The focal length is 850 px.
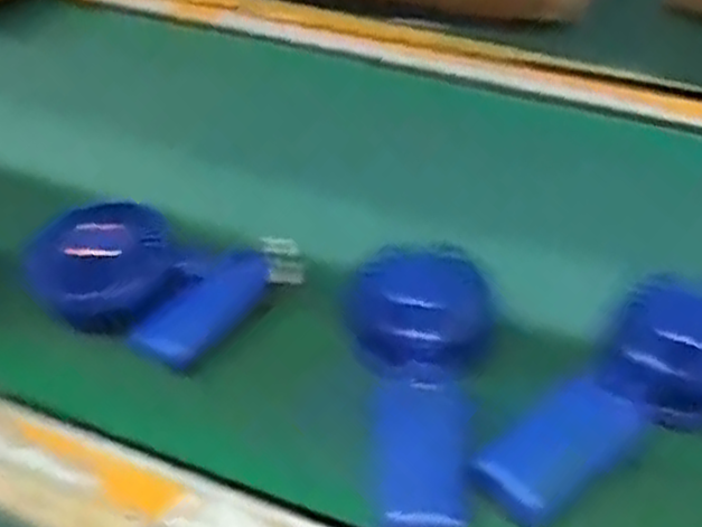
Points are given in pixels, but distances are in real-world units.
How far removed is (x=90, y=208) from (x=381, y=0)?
39.8 centimetres

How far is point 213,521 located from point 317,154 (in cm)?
40.9

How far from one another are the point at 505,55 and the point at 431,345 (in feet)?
1.155

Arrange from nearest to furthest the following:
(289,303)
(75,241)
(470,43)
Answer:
(75,241), (289,303), (470,43)

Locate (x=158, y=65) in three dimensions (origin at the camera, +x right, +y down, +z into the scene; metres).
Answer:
(-0.195, -0.201, 0.885)

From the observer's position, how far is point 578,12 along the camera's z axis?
2.631 ft

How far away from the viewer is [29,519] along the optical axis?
43.0cm

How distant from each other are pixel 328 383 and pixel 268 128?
27.4 cm

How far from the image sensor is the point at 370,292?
499 millimetres

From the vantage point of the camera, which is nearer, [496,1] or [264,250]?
[264,250]

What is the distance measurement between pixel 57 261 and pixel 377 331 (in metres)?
0.198

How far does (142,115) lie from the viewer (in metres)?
0.889

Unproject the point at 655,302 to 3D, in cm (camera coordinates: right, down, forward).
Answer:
(16.5, 2.1, 45.6)

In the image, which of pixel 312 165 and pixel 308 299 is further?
pixel 312 165

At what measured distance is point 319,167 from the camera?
0.757 metres

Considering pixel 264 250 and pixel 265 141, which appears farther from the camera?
pixel 265 141

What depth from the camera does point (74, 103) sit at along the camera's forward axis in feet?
2.879

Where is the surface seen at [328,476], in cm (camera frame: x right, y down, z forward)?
(-1.6, 15.2, 60.6)

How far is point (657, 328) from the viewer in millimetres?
451

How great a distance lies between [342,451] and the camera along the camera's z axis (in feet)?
1.974

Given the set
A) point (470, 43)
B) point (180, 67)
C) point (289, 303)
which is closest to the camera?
point (289, 303)

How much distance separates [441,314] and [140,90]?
0.531 meters

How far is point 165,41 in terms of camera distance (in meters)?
0.880
